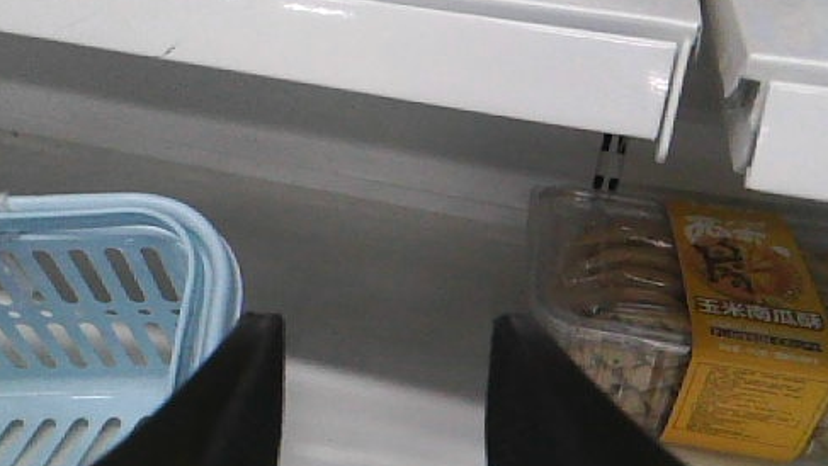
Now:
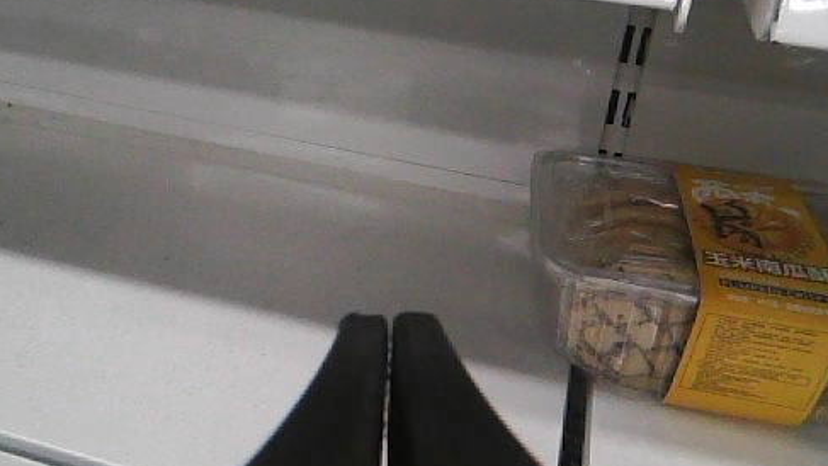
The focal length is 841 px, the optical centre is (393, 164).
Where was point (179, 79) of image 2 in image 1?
[180, 107]
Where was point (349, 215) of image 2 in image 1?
[350, 244]
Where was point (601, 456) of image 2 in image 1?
out of view
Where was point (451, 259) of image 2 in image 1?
[451, 289]
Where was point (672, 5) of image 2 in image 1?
[653, 135]
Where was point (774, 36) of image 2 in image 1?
[748, 182]
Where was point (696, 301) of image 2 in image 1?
[688, 351]
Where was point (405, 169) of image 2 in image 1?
[405, 194]
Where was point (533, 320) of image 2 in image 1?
hidden
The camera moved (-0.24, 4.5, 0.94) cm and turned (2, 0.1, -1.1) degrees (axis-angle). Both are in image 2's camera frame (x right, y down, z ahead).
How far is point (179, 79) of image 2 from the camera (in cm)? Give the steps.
In image 1: (180, 107)
Lens distortion: small
With the camera's turn undone = (180, 107) rotated by (-2, -0.1, 1.1) degrees = (180, 132)
Parallax in y = 132 - 79 = 53 px
Pixels from centre = 132 - 164 = -32 px
Depth = (focal length * move down - pixels from centre * move ahead) / parallax = (841 * 4.5 - (-32) * 0.94) / 53 = (3784.5 - (-30.08)) / 53 = 3814.58 / 53 = 72.0 cm
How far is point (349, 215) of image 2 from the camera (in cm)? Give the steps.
In image 1: (350, 244)
Lens distortion: small
With the camera's turn undone = (350, 244) rotated by (-2, -0.1, 1.1) degrees = (347, 273)
Parallax in y = 273 - 215 = 58 px
Pixels from centre = 273 - 164 = 109 px
Depth = (focal length * move down - pixels from centre * move ahead) / parallax = (841 * 4.5 - 109 * 0.94) / 58 = (3784.5 - 102.46) / 58 = 3682.04 / 58 = 63.5 cm
